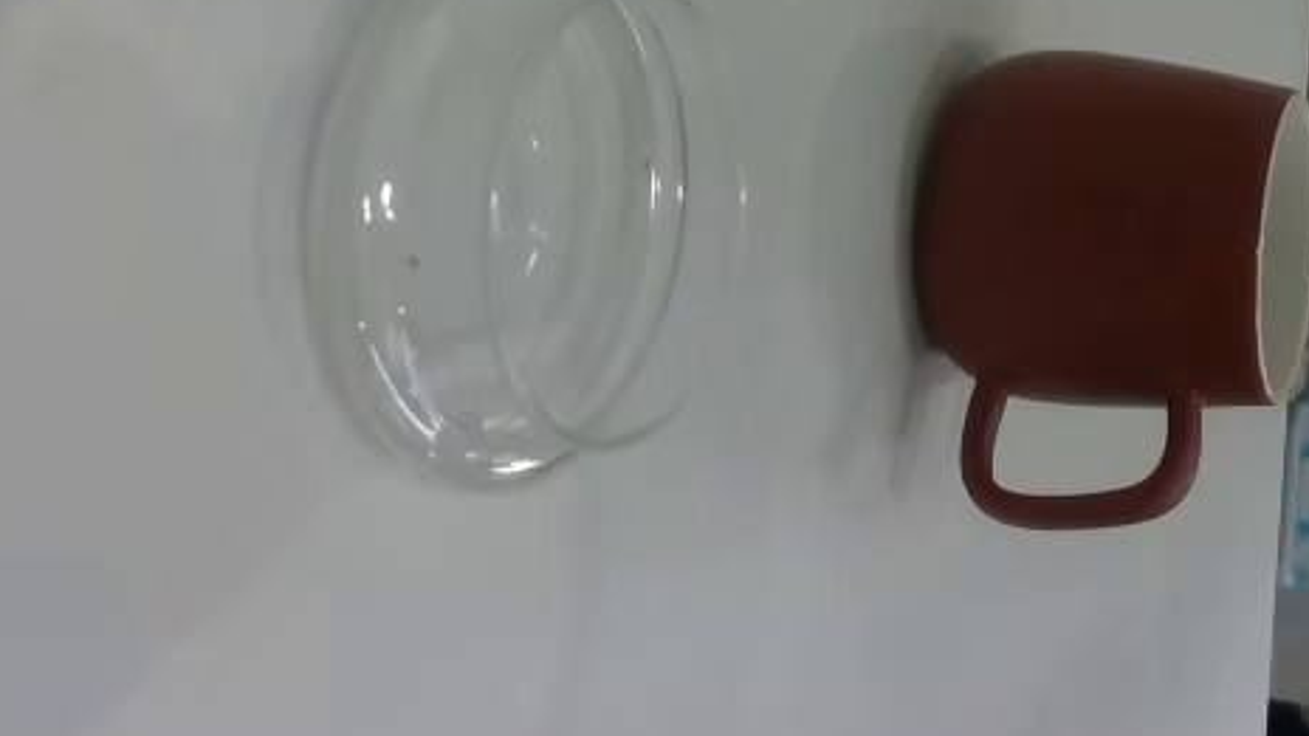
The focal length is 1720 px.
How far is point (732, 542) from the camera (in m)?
0.359
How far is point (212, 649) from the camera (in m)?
0.229
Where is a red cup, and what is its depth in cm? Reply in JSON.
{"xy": [1112, 207], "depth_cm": 40.3}
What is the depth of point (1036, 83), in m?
0.431
